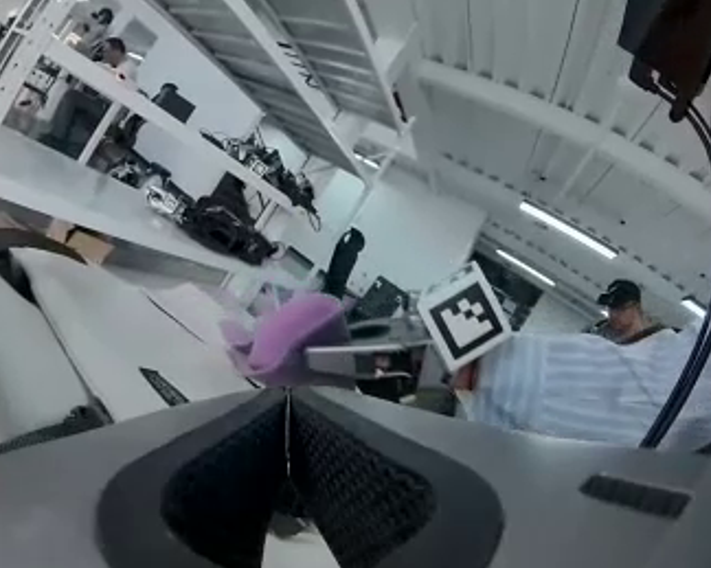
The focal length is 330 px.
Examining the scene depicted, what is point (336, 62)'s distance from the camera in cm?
165.6

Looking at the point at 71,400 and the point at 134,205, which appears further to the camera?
the point at 134,205

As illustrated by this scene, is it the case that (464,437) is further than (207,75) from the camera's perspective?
No

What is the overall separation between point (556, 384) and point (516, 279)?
5500 mm

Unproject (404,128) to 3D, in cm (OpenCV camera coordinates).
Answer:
(37.1, -105.5, 215.4)

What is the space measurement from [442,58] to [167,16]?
2.503 meters

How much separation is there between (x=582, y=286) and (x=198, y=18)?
5.475 metres

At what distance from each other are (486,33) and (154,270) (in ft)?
9.714

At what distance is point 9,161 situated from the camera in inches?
22.66

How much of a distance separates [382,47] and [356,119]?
0.708 metres

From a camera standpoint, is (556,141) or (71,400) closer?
(71,400)

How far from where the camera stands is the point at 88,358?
171 mm

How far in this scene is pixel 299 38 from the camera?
1.573 metres

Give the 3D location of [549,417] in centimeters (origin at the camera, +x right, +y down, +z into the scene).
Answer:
(17.9, 12.4, 29.2)

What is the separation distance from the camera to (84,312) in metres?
0.207

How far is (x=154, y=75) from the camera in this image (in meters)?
4.426

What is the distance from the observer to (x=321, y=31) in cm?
140.1

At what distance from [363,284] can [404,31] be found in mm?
3657

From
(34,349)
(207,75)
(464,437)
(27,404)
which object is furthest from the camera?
(207,75)

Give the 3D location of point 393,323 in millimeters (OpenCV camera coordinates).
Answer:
(42, 43, 368)

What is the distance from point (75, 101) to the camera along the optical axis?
6.678ft

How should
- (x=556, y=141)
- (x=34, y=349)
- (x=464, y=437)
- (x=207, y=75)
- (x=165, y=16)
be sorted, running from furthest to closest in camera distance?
(x=207, y=75)
(x=556, y=141)
(x=165, y=16)
(x=34, y=349)
(x=464, y=437)

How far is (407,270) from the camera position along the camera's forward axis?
5164 millimetres
